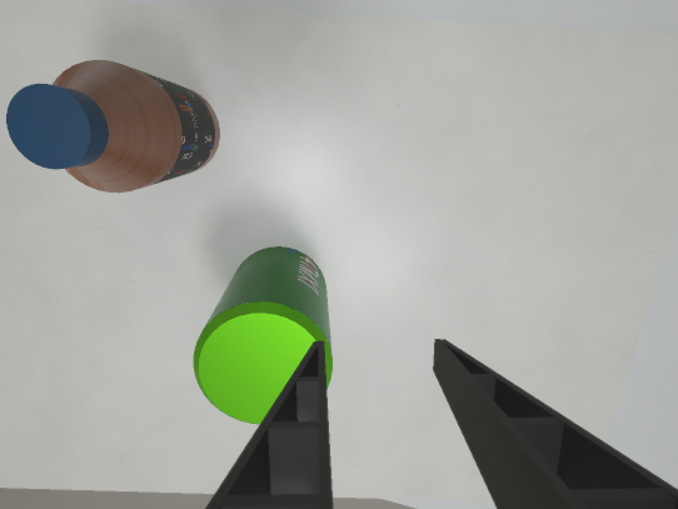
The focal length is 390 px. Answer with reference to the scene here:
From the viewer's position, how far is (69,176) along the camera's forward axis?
0.888 ft

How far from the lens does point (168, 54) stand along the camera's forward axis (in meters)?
0.252

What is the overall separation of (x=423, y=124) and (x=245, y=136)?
127 mm

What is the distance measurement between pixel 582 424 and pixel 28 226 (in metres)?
0.489

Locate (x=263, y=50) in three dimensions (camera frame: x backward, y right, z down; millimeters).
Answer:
(-255, -51, -138)

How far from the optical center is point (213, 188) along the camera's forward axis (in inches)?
11.03

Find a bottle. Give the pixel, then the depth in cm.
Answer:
[113,126], 15.2 cm

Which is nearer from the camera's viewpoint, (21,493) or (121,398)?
(121,398)

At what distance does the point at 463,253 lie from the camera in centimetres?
30.8

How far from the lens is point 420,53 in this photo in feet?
0.862

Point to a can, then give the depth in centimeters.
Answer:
(262, 332), 19.6 centimeters

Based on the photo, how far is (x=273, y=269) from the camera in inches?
9.55

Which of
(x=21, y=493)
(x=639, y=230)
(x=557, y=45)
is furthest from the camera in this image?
(x=21, y=493)

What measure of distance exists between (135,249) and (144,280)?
0.085 ft

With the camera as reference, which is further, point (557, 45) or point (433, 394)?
point (433, 394)

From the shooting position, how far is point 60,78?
0.160 meters

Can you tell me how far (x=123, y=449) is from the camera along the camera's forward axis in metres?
0.343

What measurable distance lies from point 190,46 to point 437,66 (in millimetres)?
168

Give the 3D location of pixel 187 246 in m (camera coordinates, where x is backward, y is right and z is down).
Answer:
(-0.292, -0.117, -0.006)
